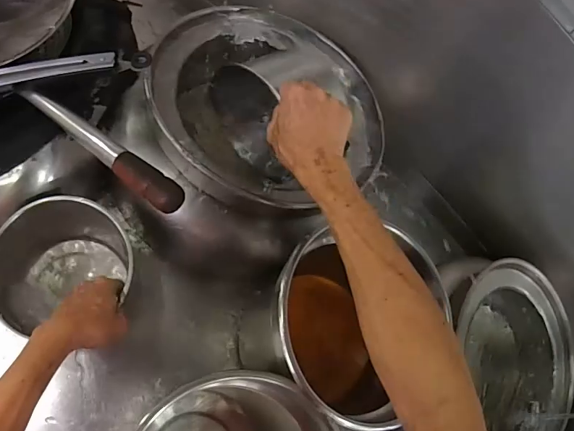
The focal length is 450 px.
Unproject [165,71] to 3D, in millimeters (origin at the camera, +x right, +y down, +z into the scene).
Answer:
(-148, -194, 552)

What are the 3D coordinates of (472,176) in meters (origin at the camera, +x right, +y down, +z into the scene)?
(0.334, -0.079, 0.741)

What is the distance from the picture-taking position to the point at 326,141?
0.433 metres

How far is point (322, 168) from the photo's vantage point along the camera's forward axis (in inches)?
16.50

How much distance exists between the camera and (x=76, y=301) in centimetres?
39.8

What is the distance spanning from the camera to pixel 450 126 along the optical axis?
737 mm

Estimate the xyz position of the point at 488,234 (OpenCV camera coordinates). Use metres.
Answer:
(0.375, 0.019, 0.757)

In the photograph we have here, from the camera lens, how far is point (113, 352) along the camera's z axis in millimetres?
543

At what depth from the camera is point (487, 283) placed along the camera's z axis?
0.606 m

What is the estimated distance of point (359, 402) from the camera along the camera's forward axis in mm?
561

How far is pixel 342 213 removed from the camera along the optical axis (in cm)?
39.3

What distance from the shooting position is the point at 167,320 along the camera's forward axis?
1.918ft
